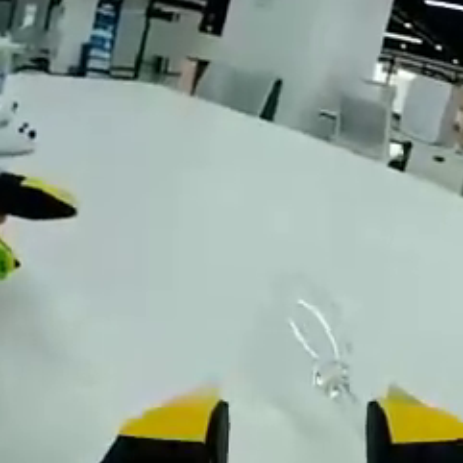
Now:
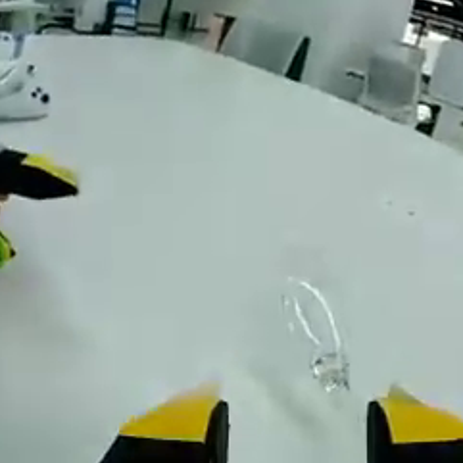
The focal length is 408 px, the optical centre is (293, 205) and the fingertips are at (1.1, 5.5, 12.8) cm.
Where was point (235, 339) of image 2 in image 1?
[234, 353]
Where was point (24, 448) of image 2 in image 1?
[21, 455]
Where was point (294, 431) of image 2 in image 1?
[297, 437]
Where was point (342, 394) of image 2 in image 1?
[345, 400]
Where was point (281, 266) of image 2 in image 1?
[274, 287]
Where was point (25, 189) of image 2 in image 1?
[24, 210]
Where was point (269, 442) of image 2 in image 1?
[272, 449]
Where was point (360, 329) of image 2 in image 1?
[358, 342]
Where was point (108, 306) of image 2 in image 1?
[105, 323]
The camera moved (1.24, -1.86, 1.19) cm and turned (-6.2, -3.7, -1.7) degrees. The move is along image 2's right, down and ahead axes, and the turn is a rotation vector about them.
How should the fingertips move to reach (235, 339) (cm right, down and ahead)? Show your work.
In image 1: (234, 353)
Lens distortion: too large to triangulate
Depth: about 25.9 cm
Right of the camera: about -3.8 cm
Down from the camera: about 8.9 cm
Offset = (right, down, depth) - fingertips = (-3.8, 8.9, 25.9) - (1.1, 5.5, 12.8) = (-4.9, 3.4, 13.1) cm
Between the fingers? no
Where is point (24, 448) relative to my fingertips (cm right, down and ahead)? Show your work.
In image 1: (21, 455)
Lens distortion: too large to triangulate
Depth: about 14.1 cm
Right of the camera: about -13.2 cm
Down from the camera: about 12.0 cm
Offset = (right, down, depth) - fingertips = (-13.2, 12.0, 14.1) - (1.1, 5.5, 12.8) = (-14.3, 6.5, 1.3) cm
Between the fingers? no
